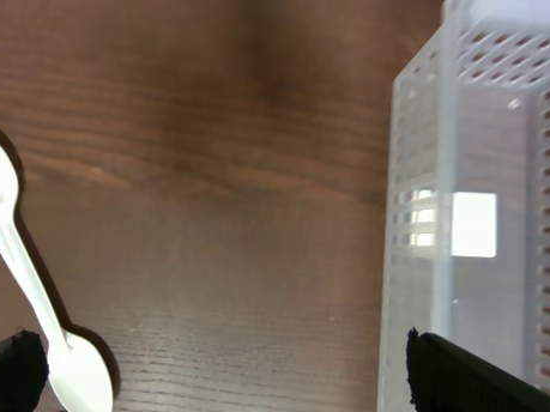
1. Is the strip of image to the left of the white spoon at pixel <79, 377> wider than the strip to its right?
no
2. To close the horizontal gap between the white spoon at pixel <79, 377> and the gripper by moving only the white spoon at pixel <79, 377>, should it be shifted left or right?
right
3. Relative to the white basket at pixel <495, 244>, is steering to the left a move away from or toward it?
away from
